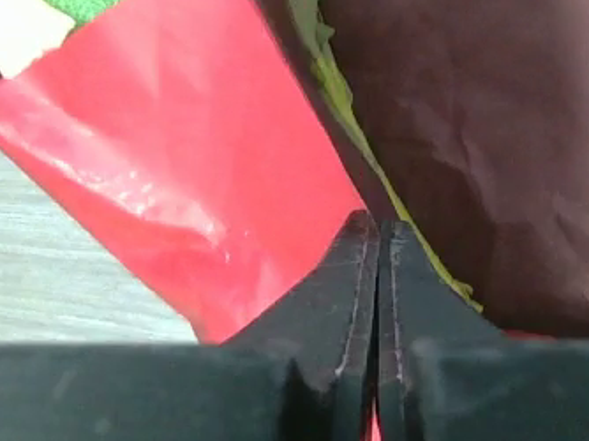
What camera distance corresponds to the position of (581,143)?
0.230m

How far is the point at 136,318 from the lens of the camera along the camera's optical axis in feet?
1.166

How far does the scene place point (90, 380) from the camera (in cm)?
3.5

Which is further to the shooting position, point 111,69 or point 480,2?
point 111,69

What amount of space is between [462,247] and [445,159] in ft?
0.114

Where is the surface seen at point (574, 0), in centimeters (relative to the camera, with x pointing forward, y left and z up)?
(22.1, -9.6, 7.5)

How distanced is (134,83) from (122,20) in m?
0.025

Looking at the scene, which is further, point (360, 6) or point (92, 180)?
point (92, 180)

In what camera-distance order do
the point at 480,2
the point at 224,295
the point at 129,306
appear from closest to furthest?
the point at 480,2
the point at 224,295
the point at 129,306

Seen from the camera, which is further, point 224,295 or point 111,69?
point 224,295

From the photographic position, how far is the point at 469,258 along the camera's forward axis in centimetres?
26.1

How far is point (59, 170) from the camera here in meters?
0.306

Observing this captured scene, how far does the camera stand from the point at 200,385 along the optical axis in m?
0.035

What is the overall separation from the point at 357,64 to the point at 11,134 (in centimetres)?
14.9

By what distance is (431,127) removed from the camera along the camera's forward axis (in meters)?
0.257

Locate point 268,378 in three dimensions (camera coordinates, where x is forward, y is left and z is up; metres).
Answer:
(0.037, 0.001, -0.008)

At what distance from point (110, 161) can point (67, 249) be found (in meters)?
0.092

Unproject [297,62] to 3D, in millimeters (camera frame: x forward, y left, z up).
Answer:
(232, -1, 53)

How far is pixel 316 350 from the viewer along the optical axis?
79 mm

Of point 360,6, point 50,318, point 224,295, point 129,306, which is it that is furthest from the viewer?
point 50,318

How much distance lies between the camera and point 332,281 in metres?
0.104

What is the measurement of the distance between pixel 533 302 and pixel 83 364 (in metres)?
0.240

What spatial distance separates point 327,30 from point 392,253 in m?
0.160
